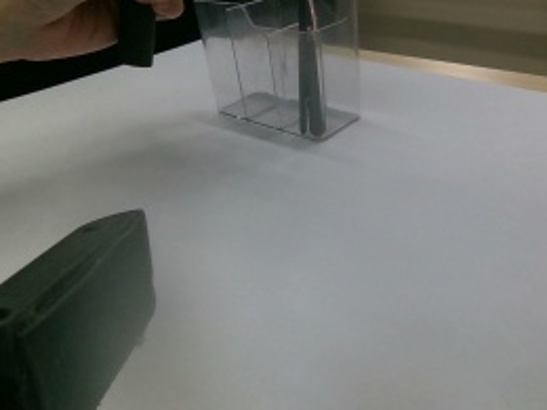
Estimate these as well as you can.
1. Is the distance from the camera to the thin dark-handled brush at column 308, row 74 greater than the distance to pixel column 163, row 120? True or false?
False
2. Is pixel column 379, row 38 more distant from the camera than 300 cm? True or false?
False
